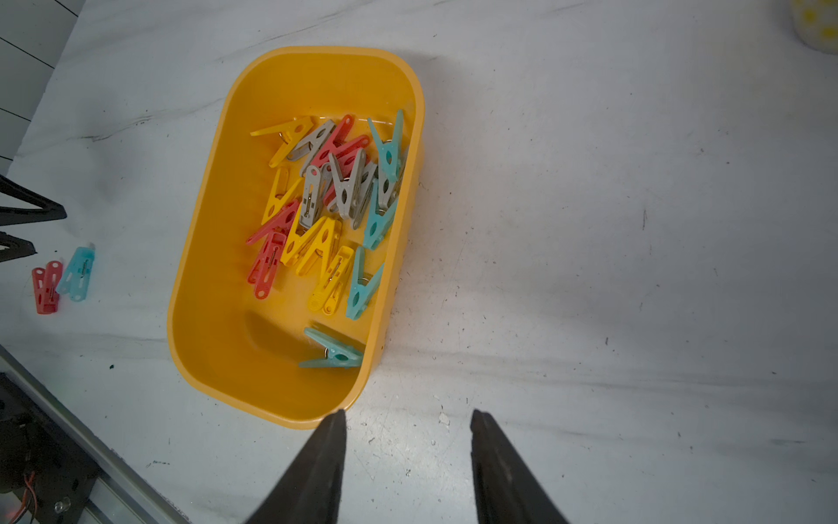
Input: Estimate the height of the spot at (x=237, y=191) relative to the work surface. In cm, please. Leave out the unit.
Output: 3.8
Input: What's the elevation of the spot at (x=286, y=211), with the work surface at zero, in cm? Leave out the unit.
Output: 2.0
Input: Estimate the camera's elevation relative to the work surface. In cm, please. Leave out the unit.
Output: 24.0
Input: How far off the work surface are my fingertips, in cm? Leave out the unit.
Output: 14.1
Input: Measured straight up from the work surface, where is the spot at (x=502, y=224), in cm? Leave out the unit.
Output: 0.0
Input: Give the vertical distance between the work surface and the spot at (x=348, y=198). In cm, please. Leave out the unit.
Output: 2.7
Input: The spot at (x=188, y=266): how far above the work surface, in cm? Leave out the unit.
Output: 6.1
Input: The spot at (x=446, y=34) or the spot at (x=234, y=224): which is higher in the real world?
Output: spot at (x=234, y=224)
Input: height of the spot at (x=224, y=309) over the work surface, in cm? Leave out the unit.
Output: 2.3
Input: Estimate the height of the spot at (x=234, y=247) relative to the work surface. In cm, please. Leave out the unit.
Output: 2.7
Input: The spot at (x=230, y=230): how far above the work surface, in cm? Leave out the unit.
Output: 3.4
